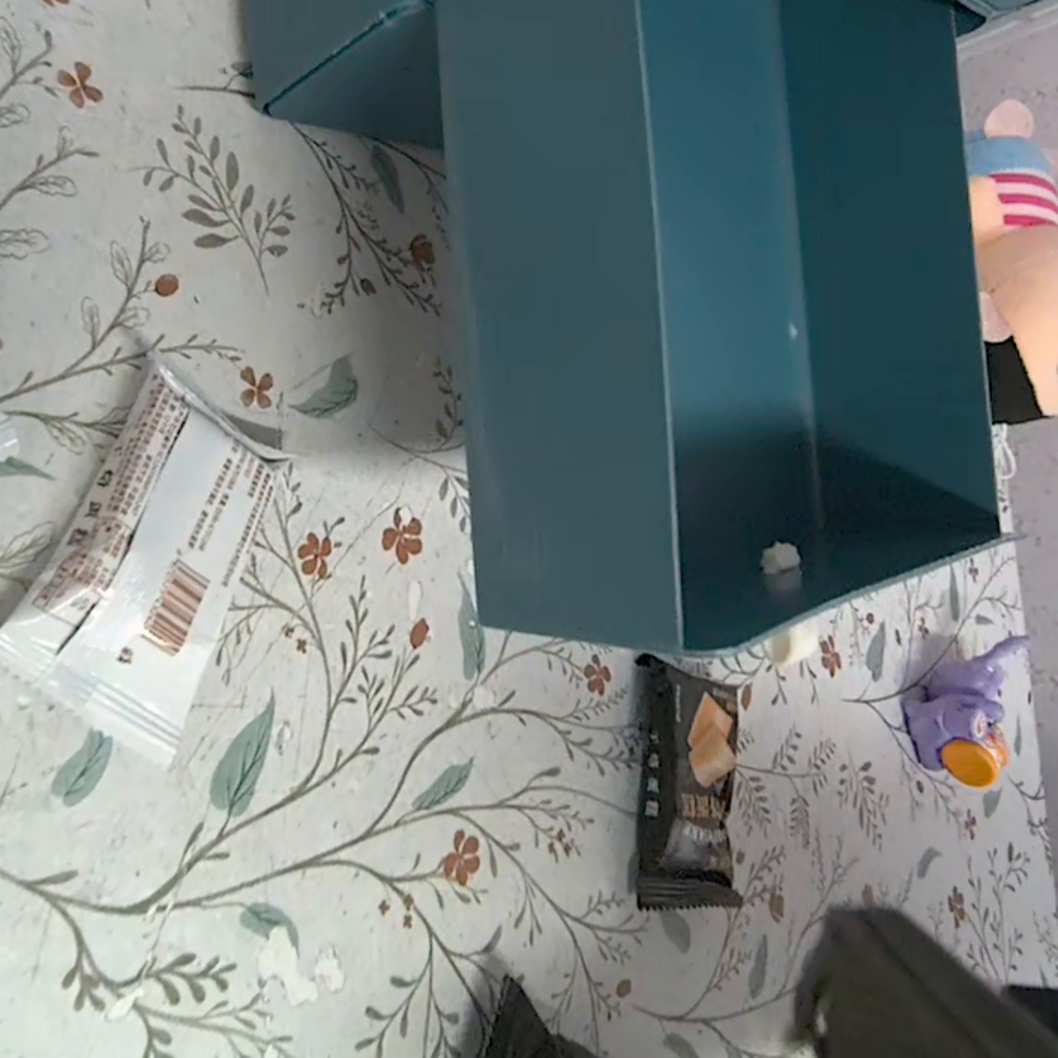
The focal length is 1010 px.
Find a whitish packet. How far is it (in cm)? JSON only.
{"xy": [113, 631], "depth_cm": 23.8}
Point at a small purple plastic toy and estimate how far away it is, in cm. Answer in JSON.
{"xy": [953, 712], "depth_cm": 51.3}
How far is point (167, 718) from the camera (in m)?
0.249
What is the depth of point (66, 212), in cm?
26.3
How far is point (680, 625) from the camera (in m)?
0.200
